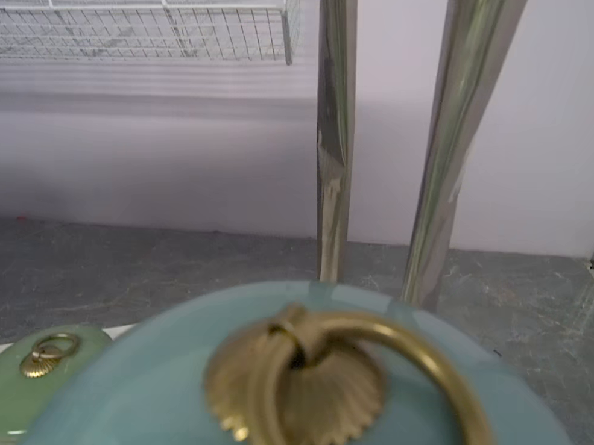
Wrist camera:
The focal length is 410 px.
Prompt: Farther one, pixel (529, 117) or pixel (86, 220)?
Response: Pixel (86, 220) is the more distant one.

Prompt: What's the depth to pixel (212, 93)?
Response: Pixel (212, 93) sits about 0.558 m away.

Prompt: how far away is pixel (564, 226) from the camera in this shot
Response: 0.599 m or so.

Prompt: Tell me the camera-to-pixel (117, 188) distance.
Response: The depth is 0.641 m.

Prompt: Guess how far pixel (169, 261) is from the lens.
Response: About 0.586 m from the camera.

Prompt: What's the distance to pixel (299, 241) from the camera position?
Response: 0.634 m.

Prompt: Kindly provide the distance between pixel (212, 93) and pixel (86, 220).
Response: Just about 0.310 m.

